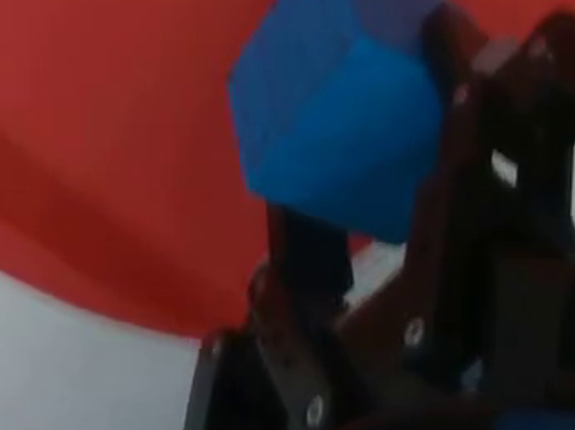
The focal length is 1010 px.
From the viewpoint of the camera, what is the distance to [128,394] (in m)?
0.459

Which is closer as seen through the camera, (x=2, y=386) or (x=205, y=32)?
(x=205, y=32)

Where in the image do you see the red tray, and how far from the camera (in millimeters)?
(40, 43), 365 millimeters

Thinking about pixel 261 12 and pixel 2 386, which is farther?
pixel 2 386

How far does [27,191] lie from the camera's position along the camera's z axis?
1.258 ft

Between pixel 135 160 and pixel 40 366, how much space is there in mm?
119

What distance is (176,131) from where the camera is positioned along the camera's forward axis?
383 mm

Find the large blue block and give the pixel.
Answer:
[344,112]

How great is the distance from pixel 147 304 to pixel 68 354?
0.064 meters

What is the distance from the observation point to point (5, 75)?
37.2 centimetres

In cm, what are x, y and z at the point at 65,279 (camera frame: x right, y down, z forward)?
(-8.6, 2.5, 38.9)

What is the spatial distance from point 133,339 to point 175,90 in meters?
0.124

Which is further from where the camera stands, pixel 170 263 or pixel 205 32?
pixel 170 263

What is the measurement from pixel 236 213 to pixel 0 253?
0.093m

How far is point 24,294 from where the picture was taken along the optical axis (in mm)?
428

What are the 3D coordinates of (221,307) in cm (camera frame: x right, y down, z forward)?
(-2.7, 3.9, 42.1)

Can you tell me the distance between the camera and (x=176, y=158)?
389 millimetres

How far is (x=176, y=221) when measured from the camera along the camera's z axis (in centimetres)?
40.3

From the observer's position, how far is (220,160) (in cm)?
38.9
